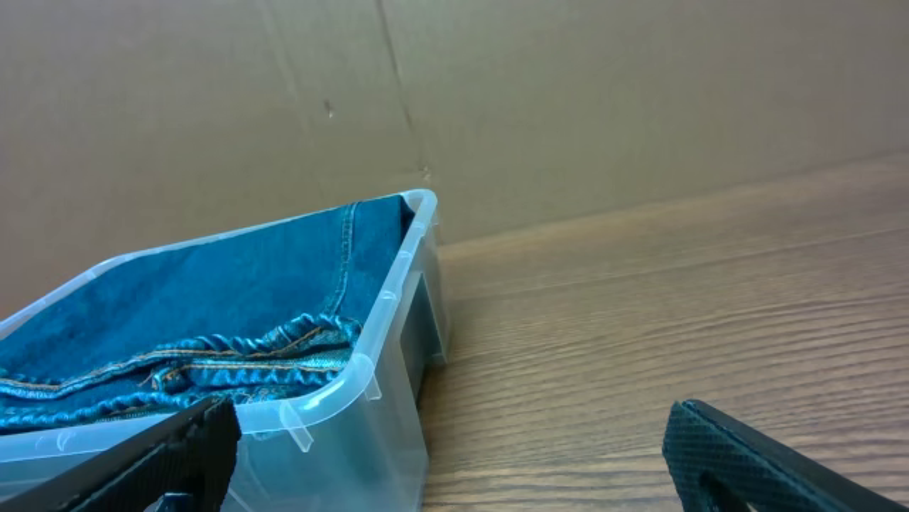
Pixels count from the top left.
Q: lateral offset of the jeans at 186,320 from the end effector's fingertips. 19.8 centimeters left, roughly.
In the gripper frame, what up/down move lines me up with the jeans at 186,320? Go 11.6 centimeters down.
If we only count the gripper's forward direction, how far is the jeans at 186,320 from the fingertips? 21.7 centimeters in the pointing direction.
